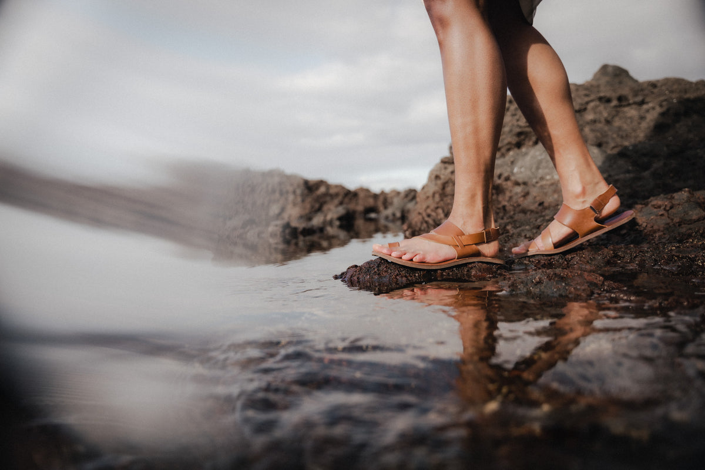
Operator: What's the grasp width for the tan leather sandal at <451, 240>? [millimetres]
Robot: It measures about 89 mm.
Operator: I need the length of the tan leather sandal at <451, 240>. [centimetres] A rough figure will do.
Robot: Around 25 cm, longest side.
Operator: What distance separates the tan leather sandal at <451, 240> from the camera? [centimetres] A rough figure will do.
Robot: 96 cm or so.
